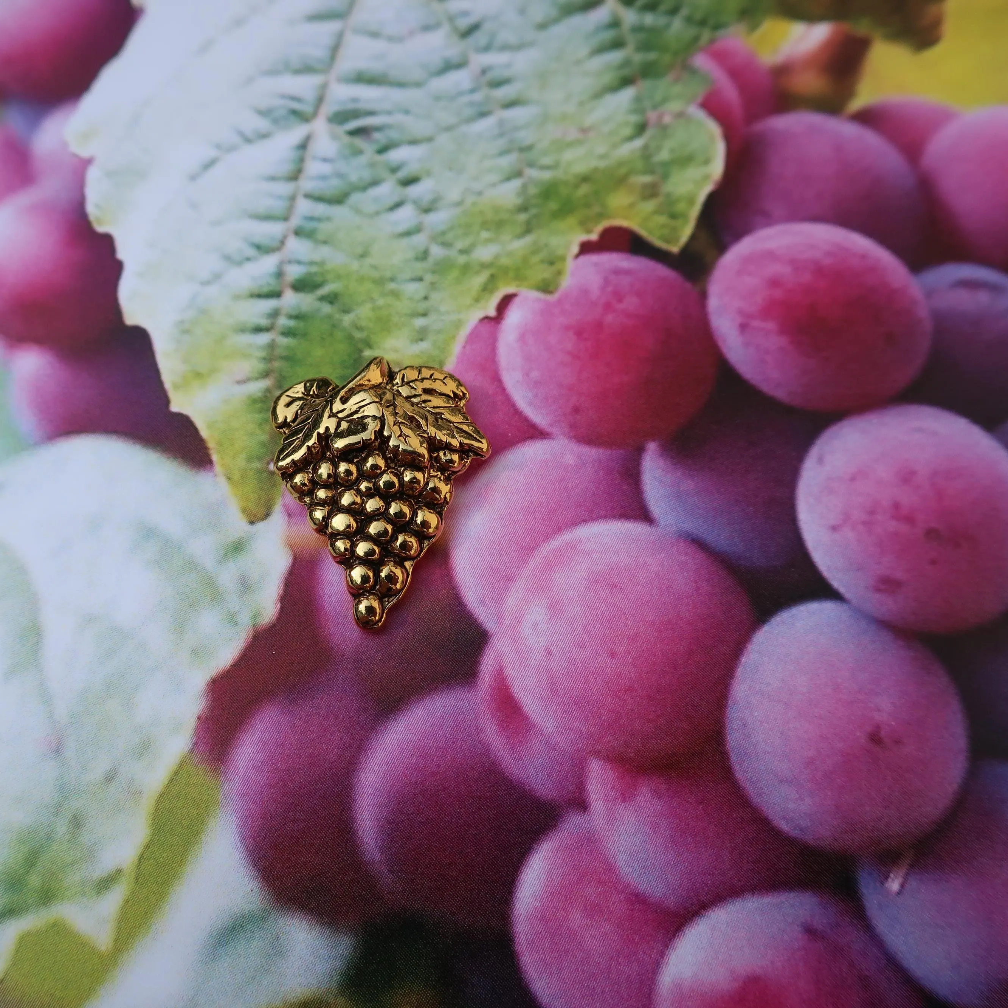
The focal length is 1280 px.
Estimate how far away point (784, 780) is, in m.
0.09
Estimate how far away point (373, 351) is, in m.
0.12
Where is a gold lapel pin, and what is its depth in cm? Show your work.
Location: (376, 469)
Endpoints: (367, 627), (382, 357)
Span in the image = √((382 − 367)² + (627 − 357)²) = 270 px
True span ≈ 2.4 cm
Depth = focal length × true span / span in the image = 1280 × 2.4 / 270 = 11.4 cm
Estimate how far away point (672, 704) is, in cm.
9.5
